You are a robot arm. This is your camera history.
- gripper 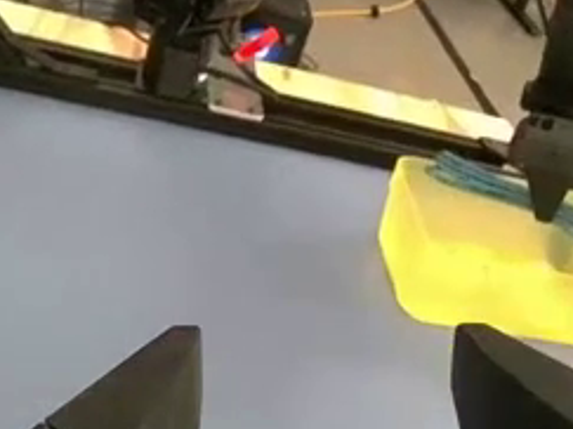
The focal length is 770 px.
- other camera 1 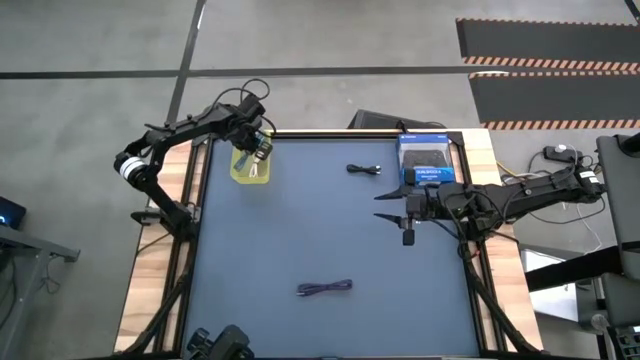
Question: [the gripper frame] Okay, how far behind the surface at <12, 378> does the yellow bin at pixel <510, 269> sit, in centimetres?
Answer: 12.2

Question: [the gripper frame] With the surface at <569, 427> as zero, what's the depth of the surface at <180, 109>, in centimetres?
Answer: 58.0

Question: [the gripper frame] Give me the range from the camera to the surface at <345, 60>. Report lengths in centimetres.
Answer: 305.9

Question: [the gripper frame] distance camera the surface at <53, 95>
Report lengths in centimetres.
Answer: 63.6

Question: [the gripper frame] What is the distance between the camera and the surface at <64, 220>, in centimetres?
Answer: 51.1

